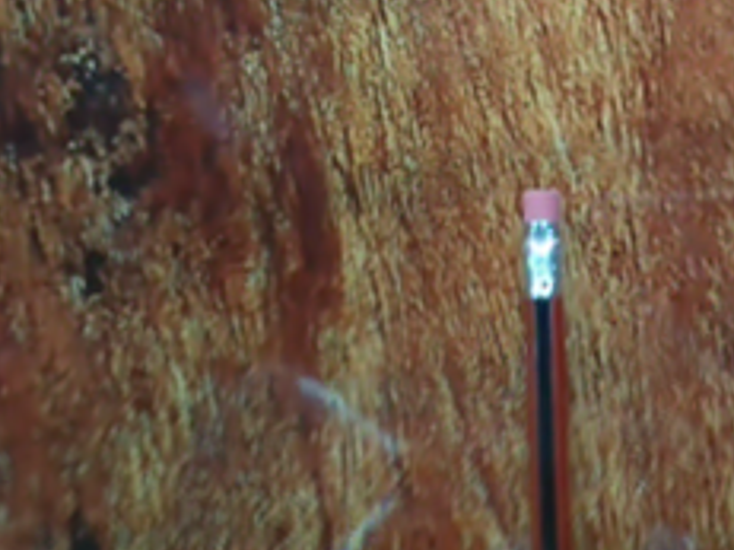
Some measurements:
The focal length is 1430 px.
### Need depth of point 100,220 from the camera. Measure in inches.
Approximately 11.3 inches.

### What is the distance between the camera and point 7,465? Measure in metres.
About 0.291 metres.

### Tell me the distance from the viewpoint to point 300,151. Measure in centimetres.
Somewhere near 28.1 centimetres.

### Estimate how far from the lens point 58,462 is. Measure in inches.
About 11.4 inches from the camera.

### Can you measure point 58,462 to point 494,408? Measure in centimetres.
~8.3 centimetres

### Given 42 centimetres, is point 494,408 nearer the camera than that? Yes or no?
yes

